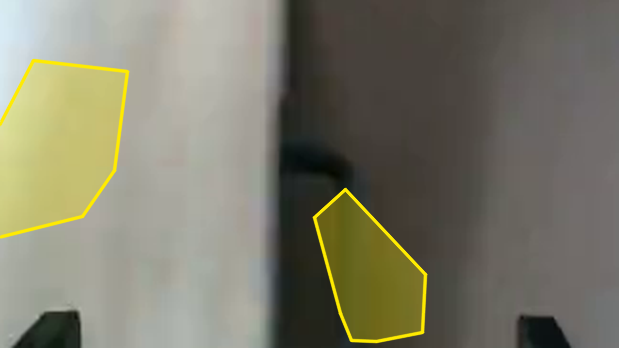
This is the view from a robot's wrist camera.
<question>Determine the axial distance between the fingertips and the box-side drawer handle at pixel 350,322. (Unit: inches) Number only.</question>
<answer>12.5</answer>
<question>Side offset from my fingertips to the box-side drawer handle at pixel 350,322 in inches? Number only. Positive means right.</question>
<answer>+0.3</answer>
